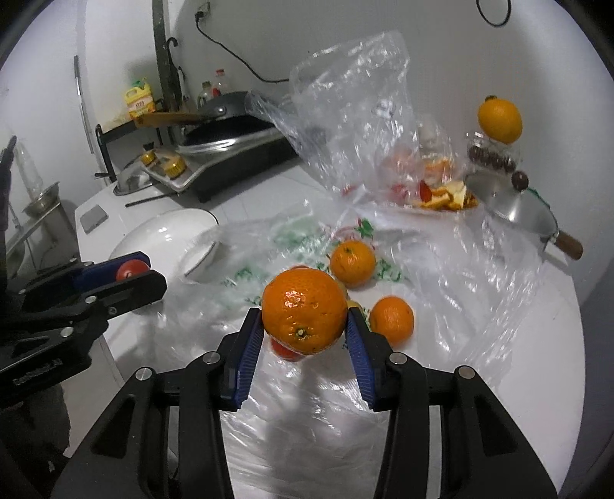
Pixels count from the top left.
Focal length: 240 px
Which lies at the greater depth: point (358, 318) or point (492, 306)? point (492, 306)
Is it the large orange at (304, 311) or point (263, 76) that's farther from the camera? point (263, 76)
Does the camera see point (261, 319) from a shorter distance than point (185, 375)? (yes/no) no
